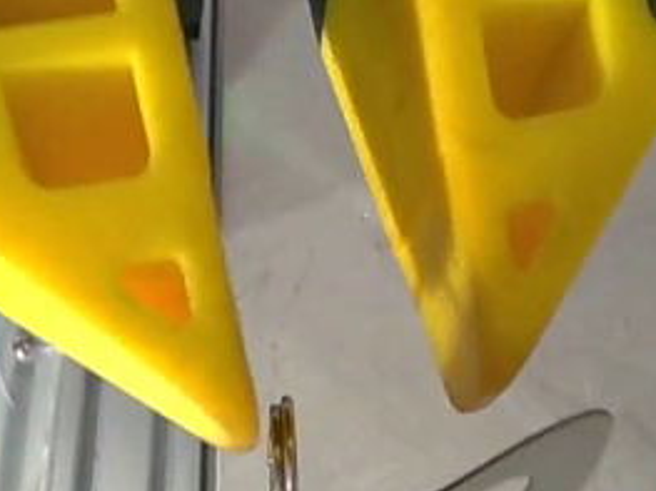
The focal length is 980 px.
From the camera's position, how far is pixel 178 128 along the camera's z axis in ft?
0.26

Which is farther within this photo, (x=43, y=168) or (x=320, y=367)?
(x=320, y=367)

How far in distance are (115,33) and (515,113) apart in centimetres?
4.0

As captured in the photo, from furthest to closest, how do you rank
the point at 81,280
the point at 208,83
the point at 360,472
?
the point at 208,83 > the point at 360,472 > the point at 81,280

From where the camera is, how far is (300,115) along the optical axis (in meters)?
0.49

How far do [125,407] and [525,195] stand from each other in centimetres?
33.7

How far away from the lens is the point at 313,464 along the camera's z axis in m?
0.39

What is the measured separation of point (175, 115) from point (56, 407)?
0.34 m

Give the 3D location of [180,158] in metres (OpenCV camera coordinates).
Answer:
(-0.012, -0.007, 0.080)

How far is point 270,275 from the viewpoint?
437mm

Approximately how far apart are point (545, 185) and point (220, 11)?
0.46 meters

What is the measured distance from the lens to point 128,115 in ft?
0.27

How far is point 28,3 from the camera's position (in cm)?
8.3

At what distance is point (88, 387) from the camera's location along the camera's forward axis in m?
0.40

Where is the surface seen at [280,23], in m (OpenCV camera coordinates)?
(-0.026, -0.118, 0.522)

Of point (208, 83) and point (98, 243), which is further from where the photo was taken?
point (208, 83)

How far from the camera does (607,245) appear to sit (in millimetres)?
452

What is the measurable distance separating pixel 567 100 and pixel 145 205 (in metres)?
0.04

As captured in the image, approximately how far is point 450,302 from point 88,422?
0.33m

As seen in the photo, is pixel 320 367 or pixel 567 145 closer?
pixel 567 145

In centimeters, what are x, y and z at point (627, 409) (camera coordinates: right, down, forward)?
(12.2, 6.8, 40.7)

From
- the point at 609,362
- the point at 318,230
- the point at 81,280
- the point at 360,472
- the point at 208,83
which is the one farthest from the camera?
the point at 208,83

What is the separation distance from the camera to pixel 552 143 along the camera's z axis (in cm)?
8.6
